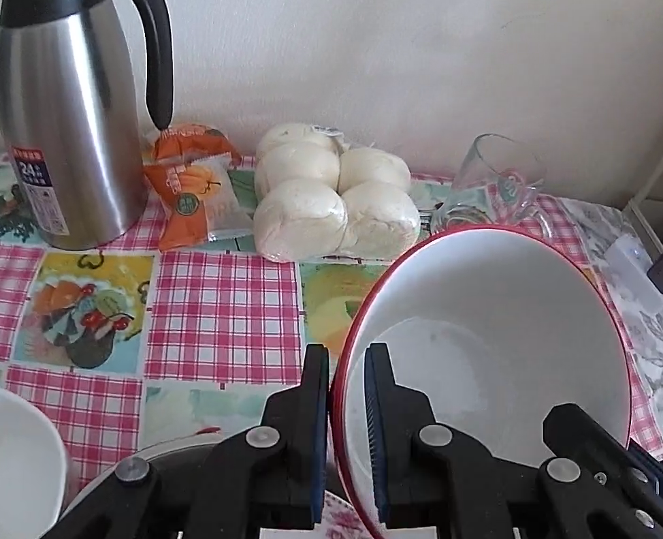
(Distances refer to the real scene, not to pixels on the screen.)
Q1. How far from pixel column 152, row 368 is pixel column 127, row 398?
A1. 31mm

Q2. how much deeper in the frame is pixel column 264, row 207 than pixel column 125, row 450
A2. 85mm

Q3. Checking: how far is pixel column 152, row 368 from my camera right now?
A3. 294mm

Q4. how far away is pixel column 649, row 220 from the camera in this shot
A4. 602mm

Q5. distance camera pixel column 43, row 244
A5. 339mm

